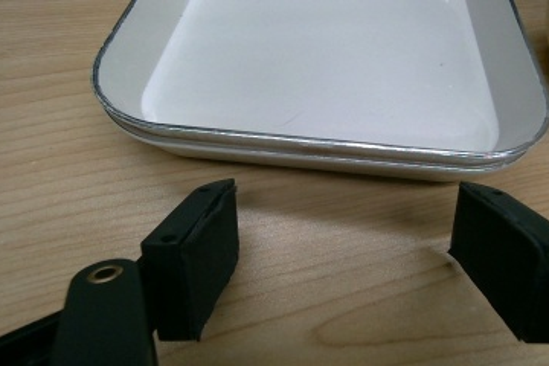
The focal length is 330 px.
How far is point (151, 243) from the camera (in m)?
0.062
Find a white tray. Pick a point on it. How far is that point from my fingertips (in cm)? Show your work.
Where the fingertips would meet: at (342, 205), depth ≈ 11.4 cm
White tray: at (374, 87), depth ≈ 13.6 cm
Forward = object depth - fingertip depth = 13.6 - 11.4 = 2.2 cm
Right of the fingertips ≈ 1.5 cm
Down from the fingertips ≈ -4.7 cm
Straight-line distance = sqrt(forward^2 + right^2 + down^2) = sqrt(2.2^2 + 1.5^2 + (-4.7)^2) = 5.4 cm
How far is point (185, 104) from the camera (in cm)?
12.7
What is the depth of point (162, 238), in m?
0.064
